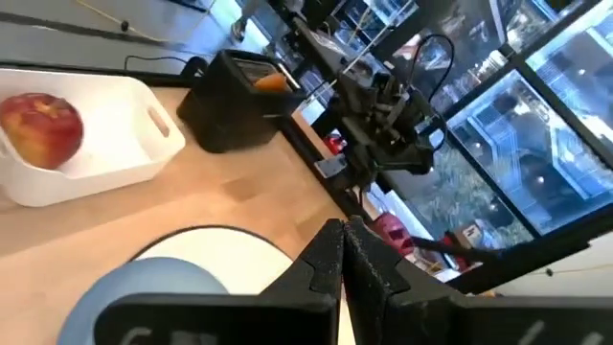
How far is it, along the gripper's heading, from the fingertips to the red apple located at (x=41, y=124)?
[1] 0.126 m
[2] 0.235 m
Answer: 2
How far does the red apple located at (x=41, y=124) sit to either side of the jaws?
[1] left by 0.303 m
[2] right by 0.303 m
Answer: 1
